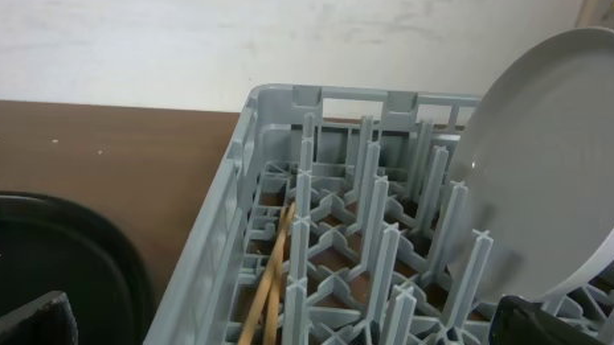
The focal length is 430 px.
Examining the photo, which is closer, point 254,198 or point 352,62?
point 254,198

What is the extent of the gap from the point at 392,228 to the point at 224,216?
10.4 cm

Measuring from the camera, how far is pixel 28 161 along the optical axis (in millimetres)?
476

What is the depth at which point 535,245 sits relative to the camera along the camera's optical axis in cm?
28.8

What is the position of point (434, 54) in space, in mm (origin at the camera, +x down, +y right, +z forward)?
(-161, 173, 593)

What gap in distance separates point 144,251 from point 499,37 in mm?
516

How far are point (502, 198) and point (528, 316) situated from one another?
0.270 metres

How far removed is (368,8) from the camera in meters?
0.563

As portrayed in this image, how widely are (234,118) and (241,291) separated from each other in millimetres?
345

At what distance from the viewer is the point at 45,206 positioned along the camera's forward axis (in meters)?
0.380

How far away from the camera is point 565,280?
24.0 cm

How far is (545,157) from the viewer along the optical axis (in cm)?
30.8

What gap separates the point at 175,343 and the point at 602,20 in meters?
0.640

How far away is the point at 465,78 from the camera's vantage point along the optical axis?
2.000 feet

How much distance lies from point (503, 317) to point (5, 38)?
2.337 ft

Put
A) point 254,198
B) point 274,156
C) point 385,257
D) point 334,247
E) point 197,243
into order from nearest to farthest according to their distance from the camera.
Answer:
point 197,243 → point 385,257 → point 334,247 → point 254,198 → point 274,156

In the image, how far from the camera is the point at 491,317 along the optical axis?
304 millimetres

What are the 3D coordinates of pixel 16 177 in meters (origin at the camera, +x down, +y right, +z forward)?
(0.006, -0.319, 0.448)

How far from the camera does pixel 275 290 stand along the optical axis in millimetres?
310

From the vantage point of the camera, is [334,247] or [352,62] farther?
[352,62]

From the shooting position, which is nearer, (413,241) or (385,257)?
(385,257)

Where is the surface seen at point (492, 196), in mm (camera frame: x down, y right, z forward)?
(18, 144, 345)

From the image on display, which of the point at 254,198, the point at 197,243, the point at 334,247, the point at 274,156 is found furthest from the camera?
the point at 274,156
